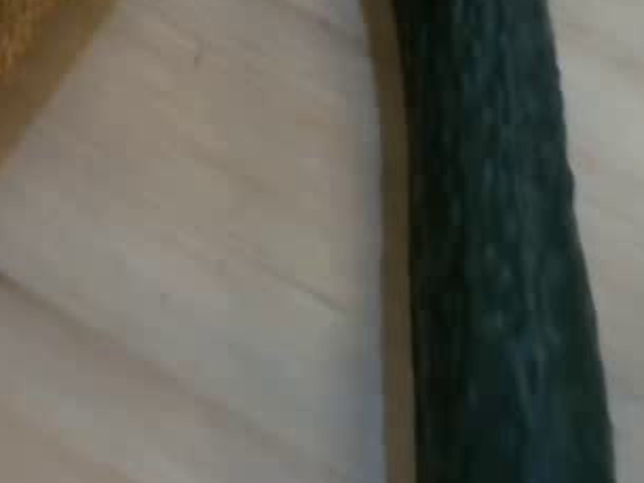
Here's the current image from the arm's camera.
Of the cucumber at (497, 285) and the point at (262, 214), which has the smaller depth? cucumber at (497, 285)
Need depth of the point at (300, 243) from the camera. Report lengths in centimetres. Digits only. 28.6
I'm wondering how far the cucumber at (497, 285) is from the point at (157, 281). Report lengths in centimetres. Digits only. 7.9
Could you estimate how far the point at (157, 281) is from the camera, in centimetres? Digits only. 28.1
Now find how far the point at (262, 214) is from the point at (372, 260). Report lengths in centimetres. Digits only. 2.7
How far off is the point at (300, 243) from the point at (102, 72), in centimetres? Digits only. 6.4
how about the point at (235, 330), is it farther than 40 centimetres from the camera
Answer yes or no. No
